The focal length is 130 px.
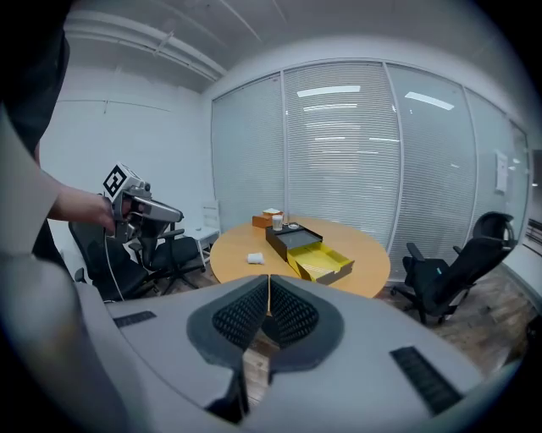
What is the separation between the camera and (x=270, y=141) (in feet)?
4.25

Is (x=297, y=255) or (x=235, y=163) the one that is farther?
(x=235, y=163)

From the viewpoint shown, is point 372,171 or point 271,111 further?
point 271,111

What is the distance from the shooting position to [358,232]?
0.82 metres

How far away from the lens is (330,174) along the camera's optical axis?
1132mm

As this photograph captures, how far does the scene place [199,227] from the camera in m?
1.85

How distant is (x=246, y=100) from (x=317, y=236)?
5.833 feet

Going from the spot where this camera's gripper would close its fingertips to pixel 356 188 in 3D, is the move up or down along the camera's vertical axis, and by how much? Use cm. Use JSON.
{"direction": "up", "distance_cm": 29.8}

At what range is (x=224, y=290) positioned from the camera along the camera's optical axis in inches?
2.86

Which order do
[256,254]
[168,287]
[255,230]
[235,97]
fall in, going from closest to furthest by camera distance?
[256,254] → [255,230] → [168,287] → [235,97]

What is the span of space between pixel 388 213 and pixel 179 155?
2.49m

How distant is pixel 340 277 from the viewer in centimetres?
41.1

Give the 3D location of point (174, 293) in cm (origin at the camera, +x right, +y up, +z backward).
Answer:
(-108.5, -87.4, -108.2)

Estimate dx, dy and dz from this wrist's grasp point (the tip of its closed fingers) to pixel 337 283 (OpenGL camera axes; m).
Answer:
(0.236, -0.190, -0.282)

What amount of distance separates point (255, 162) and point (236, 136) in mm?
461

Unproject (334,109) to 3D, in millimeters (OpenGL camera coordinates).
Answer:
(594, 1006, -949)

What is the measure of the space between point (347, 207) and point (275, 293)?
1.27 metres

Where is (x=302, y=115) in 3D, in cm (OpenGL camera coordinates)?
(31.2, 100.3, -108.7)

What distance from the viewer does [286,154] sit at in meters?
1.25

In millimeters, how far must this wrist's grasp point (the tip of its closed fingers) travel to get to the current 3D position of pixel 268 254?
517

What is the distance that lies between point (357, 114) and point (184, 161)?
2076 mm

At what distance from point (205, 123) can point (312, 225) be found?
2.04 m

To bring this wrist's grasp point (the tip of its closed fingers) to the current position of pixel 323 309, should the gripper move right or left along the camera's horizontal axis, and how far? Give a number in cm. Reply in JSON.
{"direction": "right", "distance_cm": 3.3}

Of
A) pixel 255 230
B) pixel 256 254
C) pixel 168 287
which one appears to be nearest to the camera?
pixel 256 254

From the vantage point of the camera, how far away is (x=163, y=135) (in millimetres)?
1183

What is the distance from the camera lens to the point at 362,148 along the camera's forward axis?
944 mm

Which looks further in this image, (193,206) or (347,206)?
(193,206)
